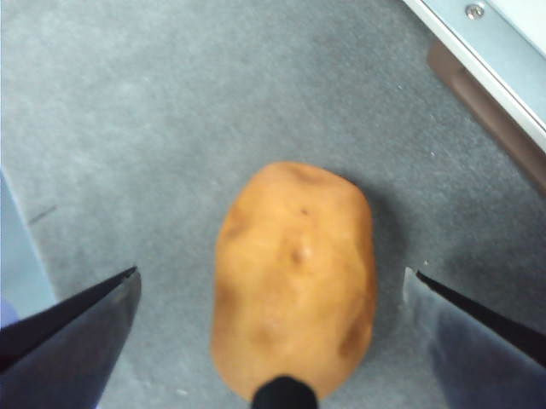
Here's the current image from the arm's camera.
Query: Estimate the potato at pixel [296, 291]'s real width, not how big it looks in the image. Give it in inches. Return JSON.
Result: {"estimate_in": 2.3}
